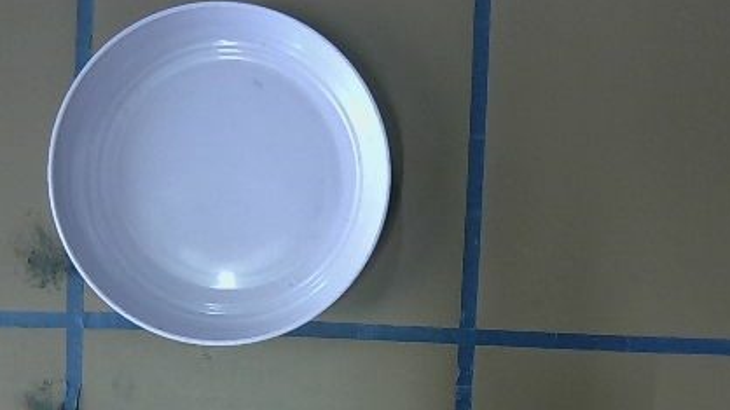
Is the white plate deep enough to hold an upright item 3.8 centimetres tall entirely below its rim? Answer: no
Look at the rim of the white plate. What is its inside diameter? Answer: 18.8 centimetres
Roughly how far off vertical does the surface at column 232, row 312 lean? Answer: 52°
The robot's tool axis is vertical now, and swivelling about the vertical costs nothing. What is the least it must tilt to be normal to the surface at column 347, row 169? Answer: 21°
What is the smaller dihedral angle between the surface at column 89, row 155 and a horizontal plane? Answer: 34°
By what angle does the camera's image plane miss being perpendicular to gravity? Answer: 4°
